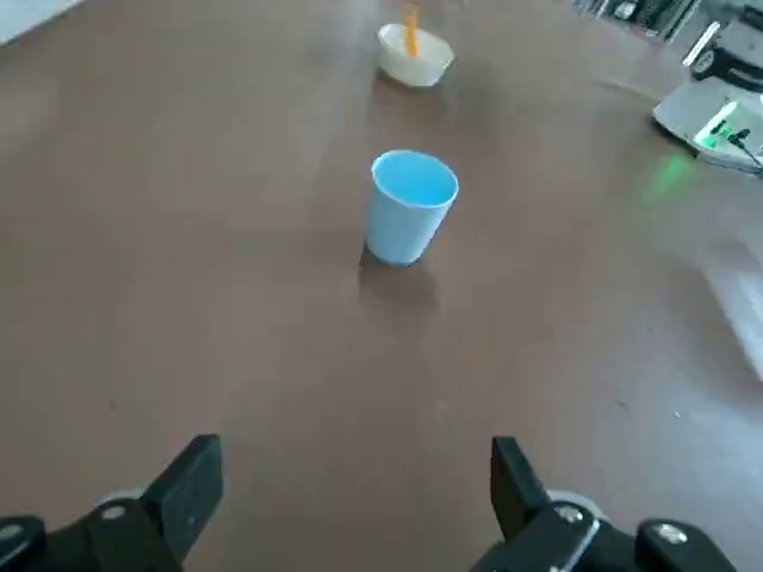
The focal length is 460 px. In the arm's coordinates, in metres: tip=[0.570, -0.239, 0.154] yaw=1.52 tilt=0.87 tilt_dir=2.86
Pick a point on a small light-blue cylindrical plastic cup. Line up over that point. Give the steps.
Small light-blue cylindrical plastic cup: at (414, 185)
Where the gripper would land: (303, 547)
Offset right in the image ≈ 0.062 m
Offset up in the image ≈ 0.300 m
Image right, in the arm's axes = (cos(yaw), sin(yaw)) = (cos(1.52), sin(1.52)) = (0.051, 0.999)
Image up, in the arm's axes = (-sin(yaw), cos(yaw)) = (-0.999, 0.051)
Move = offset right × image right + offset up × image up = 0.062 × (0.051, 0.999) + 0.300 × (-0.999, 0.051) = (-0.297, 0.077) m
New position = tip + move = (0.570, -0.239) + (-0.297, 0.077) = (0.273, -0.162) m
Length of the move = √((-0.297)² + 0.077²) = 0.307 m
Lined up before moving (within 0.02 m)? 0.307 ≥ 0.02, so no
